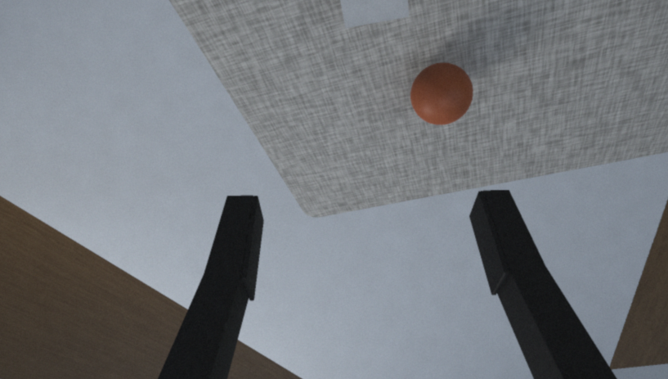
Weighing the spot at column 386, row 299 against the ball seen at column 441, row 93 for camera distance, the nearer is the ball seen at column 441, row 93.
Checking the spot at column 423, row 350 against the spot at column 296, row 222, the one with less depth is the spot at column 296, row 222.
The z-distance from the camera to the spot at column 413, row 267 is 52.8 cm.
